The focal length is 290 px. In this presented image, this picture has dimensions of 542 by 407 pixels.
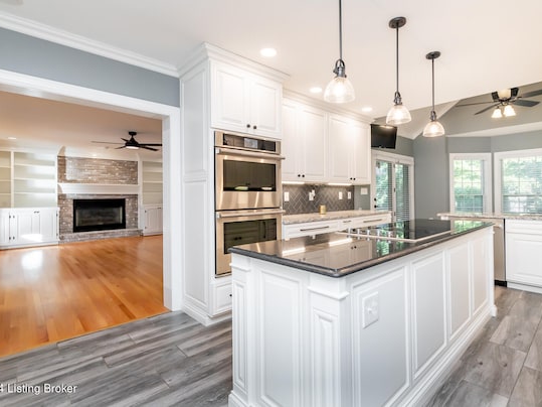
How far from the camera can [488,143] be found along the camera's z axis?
20.5ft

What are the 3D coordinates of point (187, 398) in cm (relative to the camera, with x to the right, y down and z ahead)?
(-49, 117, 180)

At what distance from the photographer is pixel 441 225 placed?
7.80 ft

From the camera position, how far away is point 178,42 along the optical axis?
2.67 metres

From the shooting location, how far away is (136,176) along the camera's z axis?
9461 mm

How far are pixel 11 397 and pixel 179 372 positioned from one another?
37.9 inches

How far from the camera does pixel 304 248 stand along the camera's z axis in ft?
5.07

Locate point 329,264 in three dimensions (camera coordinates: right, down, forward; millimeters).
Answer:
(240, 247, 1178)

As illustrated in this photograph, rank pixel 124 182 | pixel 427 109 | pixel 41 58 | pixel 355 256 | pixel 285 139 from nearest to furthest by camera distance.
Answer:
pixel 355 256, pixel 41 58, pixel 285 139, pixel 427 109, pixel 124 182

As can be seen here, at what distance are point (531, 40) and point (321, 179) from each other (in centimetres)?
261

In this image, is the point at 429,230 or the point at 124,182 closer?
the point at 429,230

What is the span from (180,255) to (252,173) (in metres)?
1.16

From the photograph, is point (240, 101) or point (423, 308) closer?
point (423, 308)

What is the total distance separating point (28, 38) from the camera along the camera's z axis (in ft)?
8.02

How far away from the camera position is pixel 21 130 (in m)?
6.04

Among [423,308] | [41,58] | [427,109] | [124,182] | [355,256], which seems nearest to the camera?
[355,256]

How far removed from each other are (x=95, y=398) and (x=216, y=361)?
0.75 m

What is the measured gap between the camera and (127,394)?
186 cm

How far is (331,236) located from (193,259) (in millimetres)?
1618

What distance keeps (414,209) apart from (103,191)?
28.0 ft

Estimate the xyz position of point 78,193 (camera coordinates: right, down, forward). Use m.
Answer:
(-5.28, -0.27, 8.48)

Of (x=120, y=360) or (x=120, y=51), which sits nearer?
(x=120, y=360)

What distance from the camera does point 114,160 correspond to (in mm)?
9159
